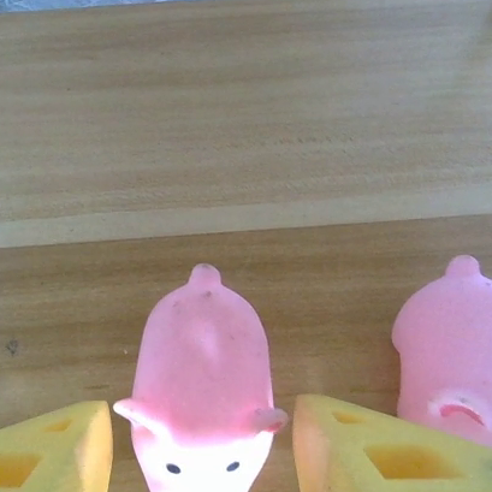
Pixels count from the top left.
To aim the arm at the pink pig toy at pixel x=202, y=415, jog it 0.0 centimeters to the left and 0.6 centimeters up.
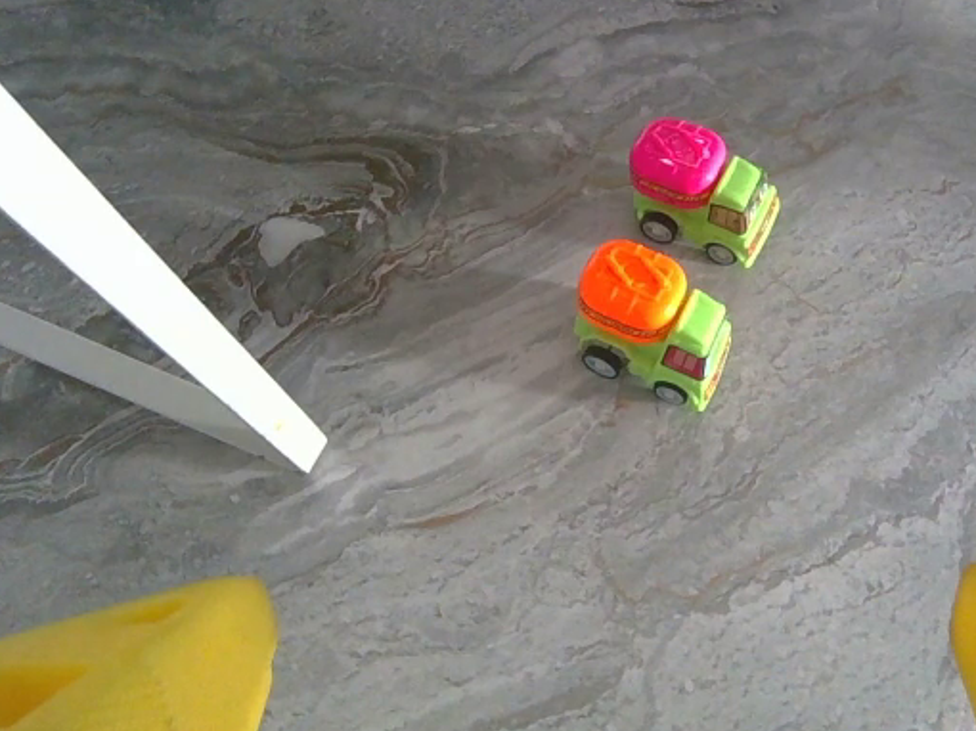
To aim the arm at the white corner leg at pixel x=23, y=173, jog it 8.1 centimeters to the left and 4.7 centimeters up.
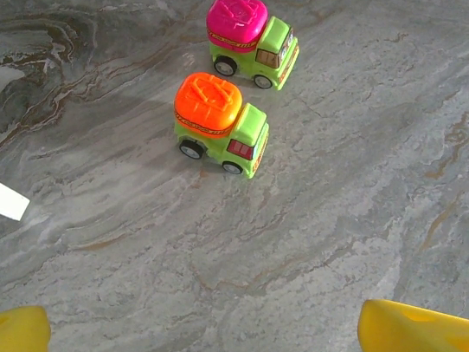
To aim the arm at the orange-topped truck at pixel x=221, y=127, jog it 0.9 centimeters to the right and 3.3 centimeters up.
